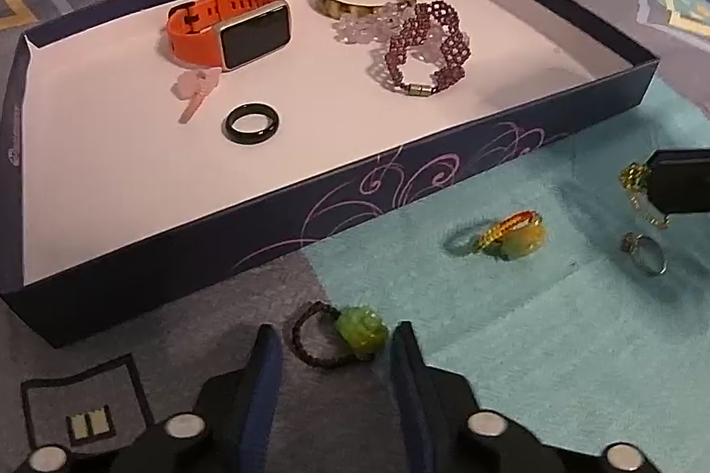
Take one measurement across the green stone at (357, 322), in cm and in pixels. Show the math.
Actual size ≈ 1.5 cm
Edges: (347, 307), (378, 351)
Apparent size = sqrt((378 - 347)^2 + (351 - 307)^2) = 54 px
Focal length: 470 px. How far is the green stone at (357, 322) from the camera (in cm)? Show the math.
Distance = focal length * actual size / apparent size = 470 * 1.5 / 54 = 13.1 cm
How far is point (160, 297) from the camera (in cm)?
13.2
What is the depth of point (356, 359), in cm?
12.7
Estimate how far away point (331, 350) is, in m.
0.130
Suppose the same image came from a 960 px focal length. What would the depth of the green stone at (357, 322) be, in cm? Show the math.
Distance = focal length * actual size / apparent size = 960 * 1.5 / 54 = 26.7 cm
